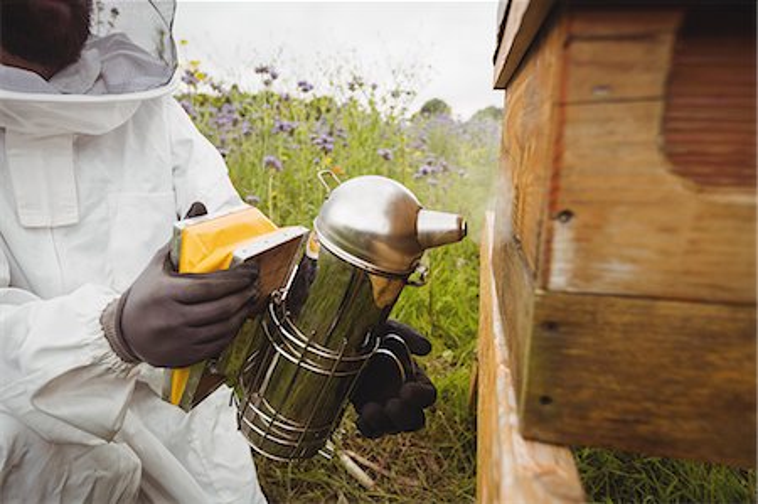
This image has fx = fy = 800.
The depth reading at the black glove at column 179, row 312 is 27.6 in.
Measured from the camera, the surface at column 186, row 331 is 28.1 in away.
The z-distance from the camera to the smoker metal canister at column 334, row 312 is 28.4 in.
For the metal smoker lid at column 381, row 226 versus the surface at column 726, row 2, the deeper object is the metal smoker lid at column 381, row 226.
